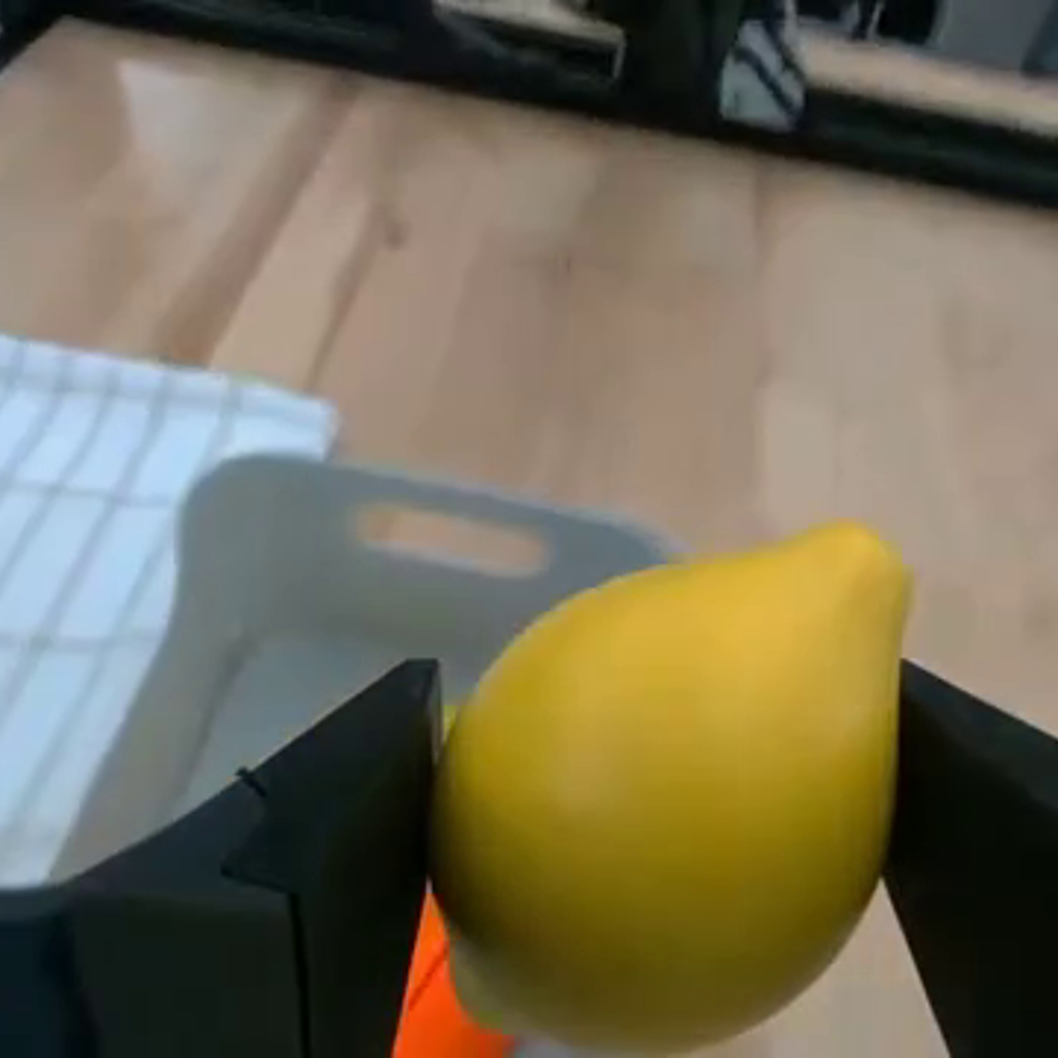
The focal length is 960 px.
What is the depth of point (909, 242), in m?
0.517
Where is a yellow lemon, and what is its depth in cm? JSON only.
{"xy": [671, 759], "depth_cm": 7.3}
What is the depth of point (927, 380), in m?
0.443
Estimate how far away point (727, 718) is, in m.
0.074
